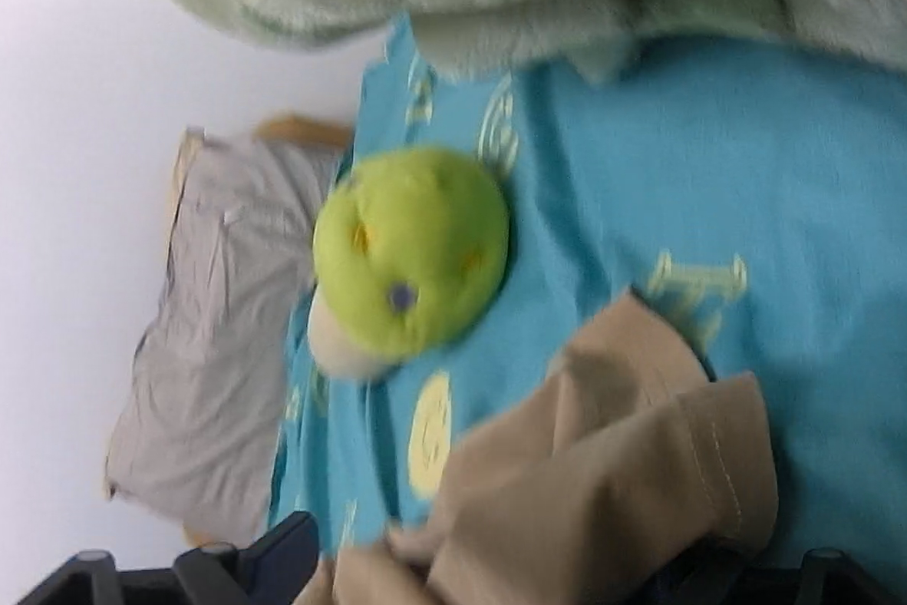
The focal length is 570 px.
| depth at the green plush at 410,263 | 27.5 centimeters. |
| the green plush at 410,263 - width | 11.1 centimeters. |
